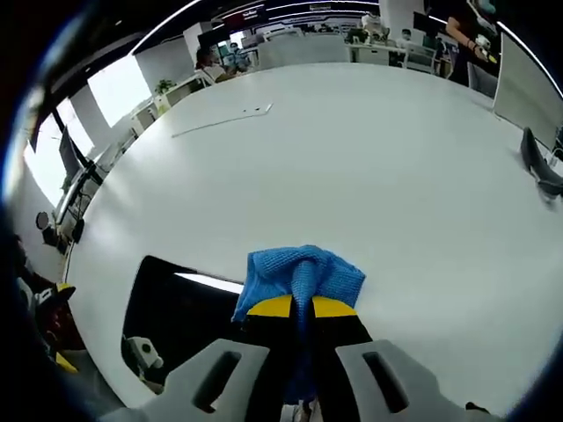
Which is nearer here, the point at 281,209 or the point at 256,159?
the point at 281,209

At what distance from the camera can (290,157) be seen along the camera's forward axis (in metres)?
0.232

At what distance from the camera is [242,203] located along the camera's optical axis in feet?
0.661

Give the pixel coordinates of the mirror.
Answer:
(180, 312)

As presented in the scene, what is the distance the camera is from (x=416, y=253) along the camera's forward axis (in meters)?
0.132

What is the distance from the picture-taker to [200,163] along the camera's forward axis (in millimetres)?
274

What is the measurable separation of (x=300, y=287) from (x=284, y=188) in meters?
0.122

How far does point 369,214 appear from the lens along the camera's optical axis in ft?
0.539

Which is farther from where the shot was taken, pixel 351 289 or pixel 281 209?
pixel 281 209

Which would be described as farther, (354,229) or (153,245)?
(153,245)

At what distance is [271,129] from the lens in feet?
0.946

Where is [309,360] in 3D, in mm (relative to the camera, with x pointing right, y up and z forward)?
(9, -76, 73)

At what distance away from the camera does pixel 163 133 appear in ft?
1.530

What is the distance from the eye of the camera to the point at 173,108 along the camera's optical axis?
0.704 meters

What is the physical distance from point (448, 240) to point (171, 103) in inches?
171.63

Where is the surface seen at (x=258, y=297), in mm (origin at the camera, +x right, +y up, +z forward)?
(-22, -57, 114)

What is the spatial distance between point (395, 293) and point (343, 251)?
0.058 m

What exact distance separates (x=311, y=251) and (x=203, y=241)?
127mm
